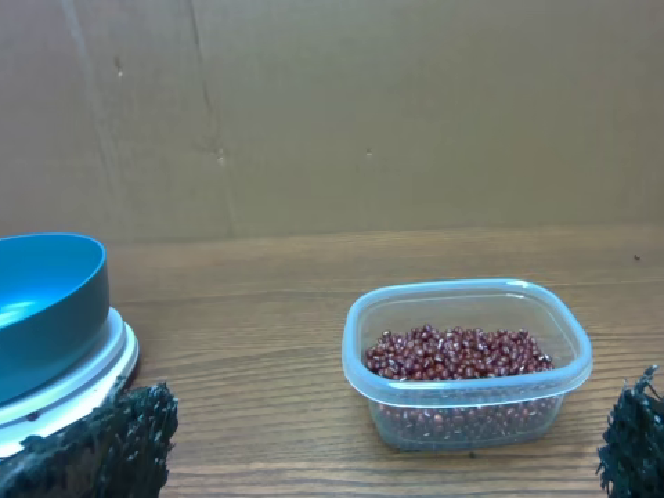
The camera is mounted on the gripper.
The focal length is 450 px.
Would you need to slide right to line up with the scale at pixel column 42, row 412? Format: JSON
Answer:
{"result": false}
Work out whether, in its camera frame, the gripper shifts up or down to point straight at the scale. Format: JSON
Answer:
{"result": "down"}
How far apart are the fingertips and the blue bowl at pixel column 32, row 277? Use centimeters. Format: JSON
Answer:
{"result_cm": 42.7}
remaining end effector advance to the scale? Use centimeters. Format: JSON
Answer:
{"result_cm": 15.7}
